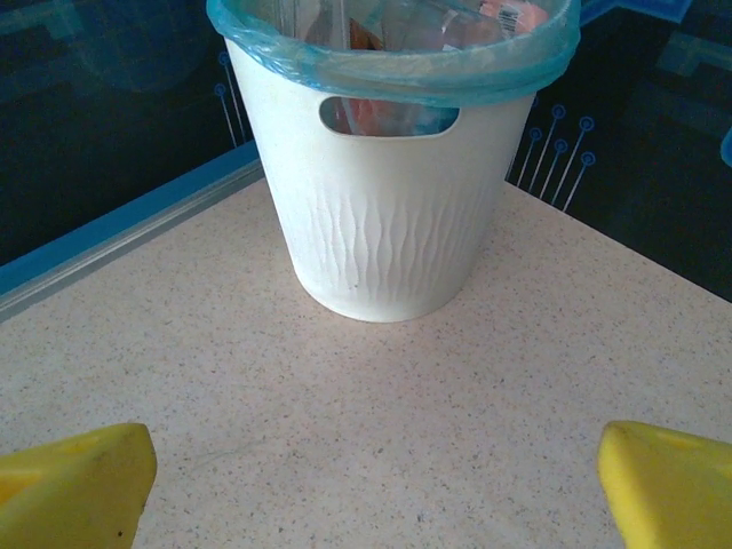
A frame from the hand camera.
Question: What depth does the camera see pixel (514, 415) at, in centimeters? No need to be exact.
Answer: 43 centimeters

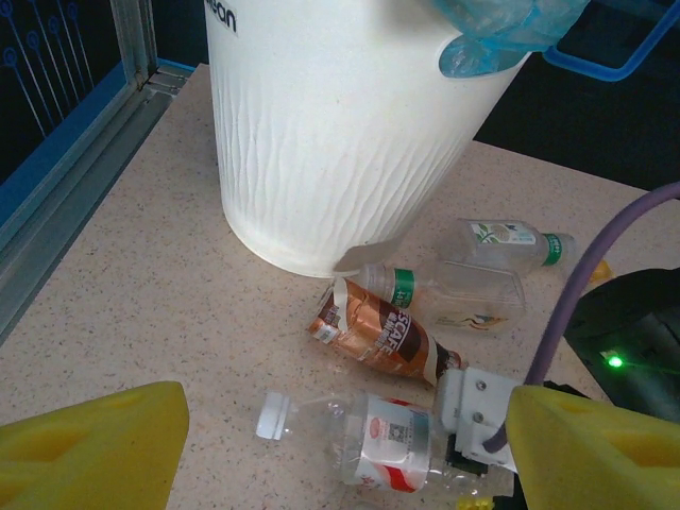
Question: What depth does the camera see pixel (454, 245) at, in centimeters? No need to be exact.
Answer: 46 centimeters

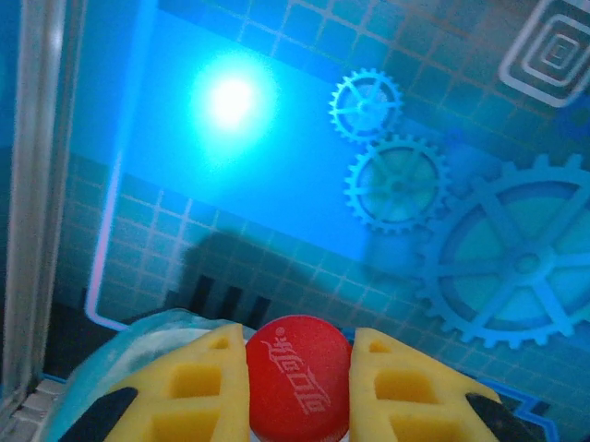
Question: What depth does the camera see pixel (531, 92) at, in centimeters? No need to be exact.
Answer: 38 centimeters

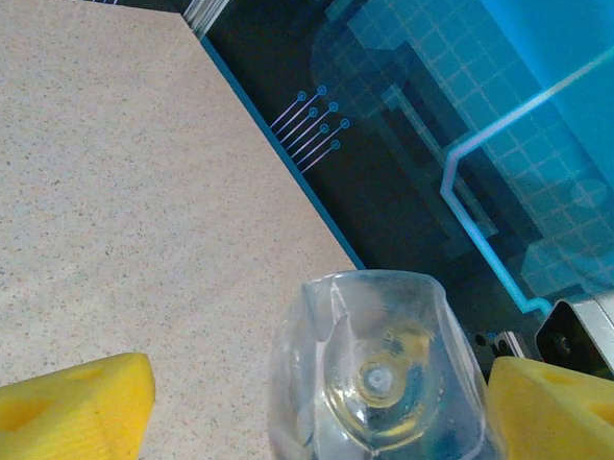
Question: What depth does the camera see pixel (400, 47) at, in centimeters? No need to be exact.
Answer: 64 centimeters

